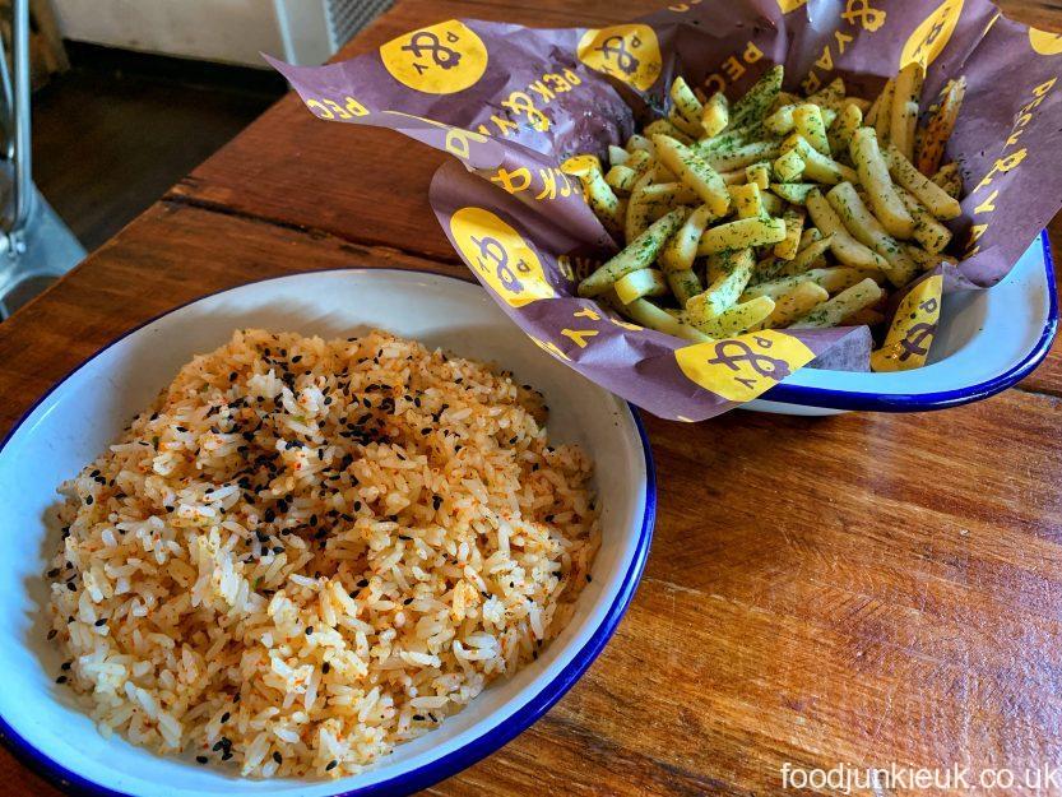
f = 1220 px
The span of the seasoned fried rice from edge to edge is 14.5 cm.
